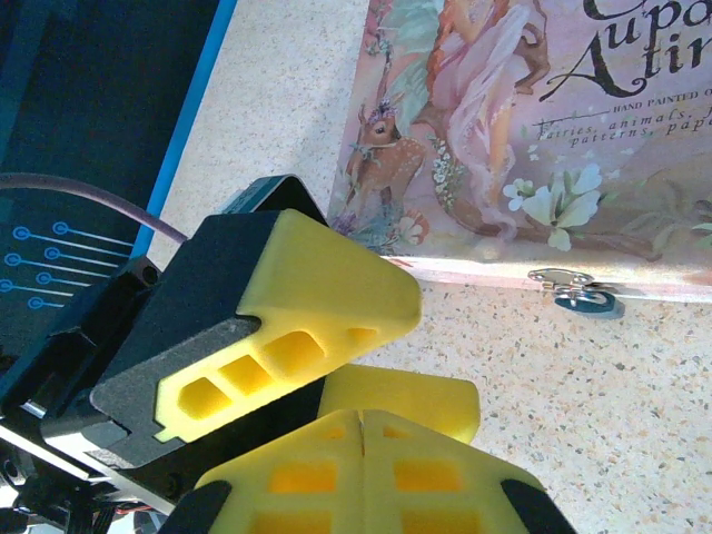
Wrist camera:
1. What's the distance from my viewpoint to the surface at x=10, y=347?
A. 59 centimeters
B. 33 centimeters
A
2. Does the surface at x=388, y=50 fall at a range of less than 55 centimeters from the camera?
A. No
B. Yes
B
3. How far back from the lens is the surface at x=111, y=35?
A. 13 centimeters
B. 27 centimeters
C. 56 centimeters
C
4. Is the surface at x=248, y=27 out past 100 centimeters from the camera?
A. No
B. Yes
A
